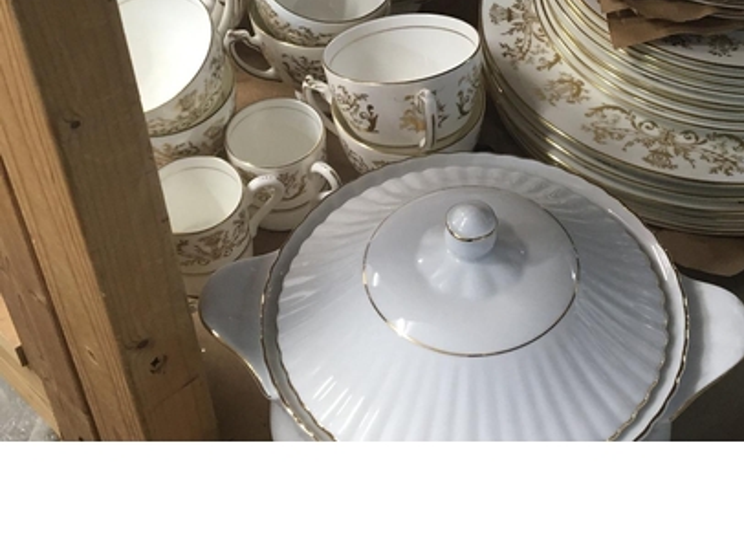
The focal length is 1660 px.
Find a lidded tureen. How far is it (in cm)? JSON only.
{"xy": [475, 312], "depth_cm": 77.5}
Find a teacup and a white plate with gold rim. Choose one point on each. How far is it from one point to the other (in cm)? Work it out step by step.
Teacup: at (404, 79), depth ≈ 96.0 cm
White plate with gold rim: at (706, 48), depth ≈ 90.7 cm
Offset across the image ≈ 16.8 cm
Depth offset = 96.0 - 90.7 = 5.3 cm
Distance = sqrt(offset across the image^2 + depth offset^2) = sqrt(16.8^2 + 5.3^2) = 17.6 cm
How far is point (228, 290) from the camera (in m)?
0.827
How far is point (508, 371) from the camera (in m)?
0.769
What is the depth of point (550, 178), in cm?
87.1
